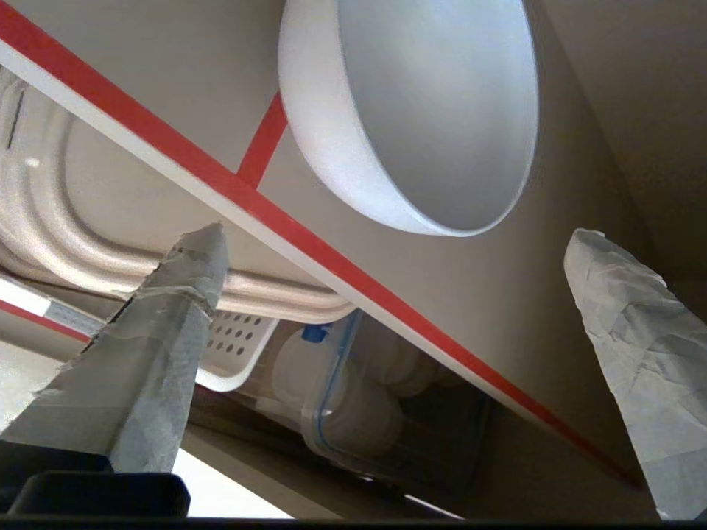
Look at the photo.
Input: What's the range from the camera to the cabinet shelf at x=181, y=96? (in mm) Leave out the unit.
Output: 156
Input: Estimate depth: the spot at pixel x=598, y=182. (in mm) Leave out the unit.
Output: 424
Input: So how far is the cabinet shelf at x=181, y=96 from the spot at pixel x=295, y=235? (in mm) Leave out the unit.
Output: 64
Input: Range to the spot at pixel x=218, y=197? (in mm) Leave out the unit.
Output: 168
Input: Tell me if the spot at pixel x=295, y=235 is nearer to the camera than 370mm. Reply YES or NO.
Output: YES
Input: How much more depth does the spot at pixel x=549, y=40 have than the spot at pixel x=266, y=154? (in mm) Leave out the unit.
Output: 172
Input: I need to know if the spot at pixel x=423, y=448 is closer than 1000mm to the camera. Reply YES or NO.
Output: YES
